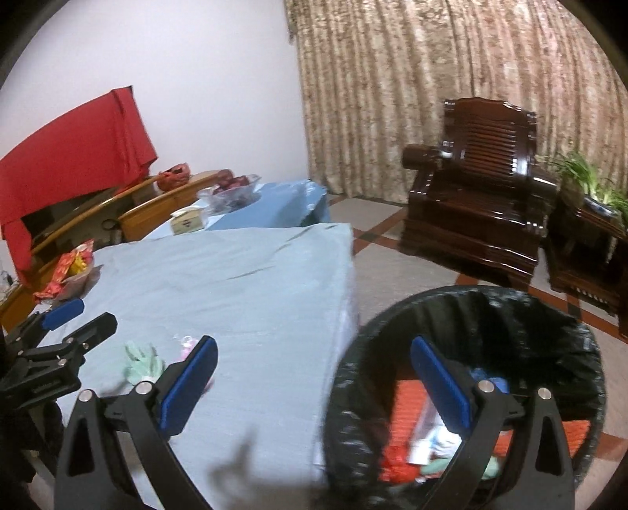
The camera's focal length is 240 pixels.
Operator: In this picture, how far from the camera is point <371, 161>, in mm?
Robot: The depth is 2083 mm.
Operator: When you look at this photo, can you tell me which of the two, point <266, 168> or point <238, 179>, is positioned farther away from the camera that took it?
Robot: point <266, 168>
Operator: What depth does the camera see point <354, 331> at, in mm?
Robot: I'd say 320 mm.
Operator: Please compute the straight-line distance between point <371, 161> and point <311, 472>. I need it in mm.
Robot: They're about 2325 mm apart.
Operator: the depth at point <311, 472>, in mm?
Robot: About 154 mm from the camera.
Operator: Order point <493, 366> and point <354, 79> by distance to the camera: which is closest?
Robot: Point <493, 366> is the nearer one.
